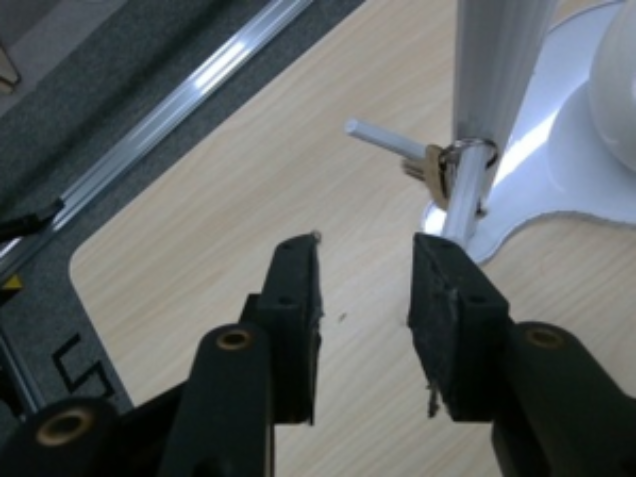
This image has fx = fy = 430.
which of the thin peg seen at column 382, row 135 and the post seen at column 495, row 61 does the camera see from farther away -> thin peg
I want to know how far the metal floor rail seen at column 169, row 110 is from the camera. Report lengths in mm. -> 1137
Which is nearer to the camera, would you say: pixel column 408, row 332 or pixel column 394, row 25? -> pixel column 408, row 332
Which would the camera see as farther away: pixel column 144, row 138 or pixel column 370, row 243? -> pixel column 144, row 138
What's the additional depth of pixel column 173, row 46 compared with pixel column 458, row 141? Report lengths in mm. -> 1059
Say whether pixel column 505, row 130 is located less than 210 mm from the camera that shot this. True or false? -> true
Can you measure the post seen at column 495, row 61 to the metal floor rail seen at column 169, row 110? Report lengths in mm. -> 1168
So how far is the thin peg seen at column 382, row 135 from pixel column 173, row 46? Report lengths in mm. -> 1200
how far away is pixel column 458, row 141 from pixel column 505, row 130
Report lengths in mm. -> 15
